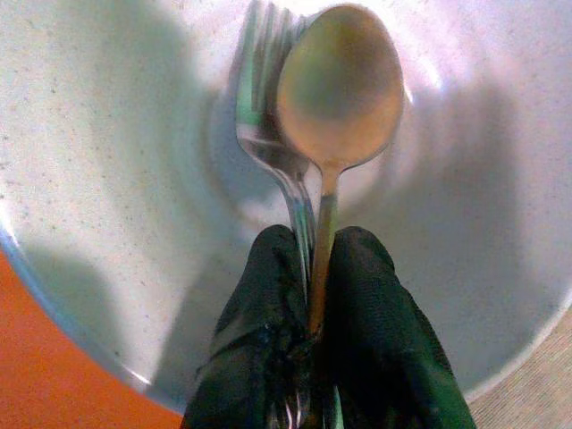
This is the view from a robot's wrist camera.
**Question:** Distance from pixel (488, 118) to pixel (255, 89), in inches? Round it.
**Answer:** ~3 inches

**Question:** Distance from pixel (205, 369) to pixel (201, 215), in inches? Round it.
**Answer:** ~2 inches

**Question:** Distance from pixel (455, 389) to pixel (483, 174), in inches? Round it.
**Answer:** ~3 inches

**Question:** Of the two, pixel (483, 174) and pixel (455, 389), which one is farther back?
**Answer:** pixel (483, 174)

**Question:** From this vantage point, how far off is pixel (488, 118), in inches? Round it.
**Answer:** ~5 inches

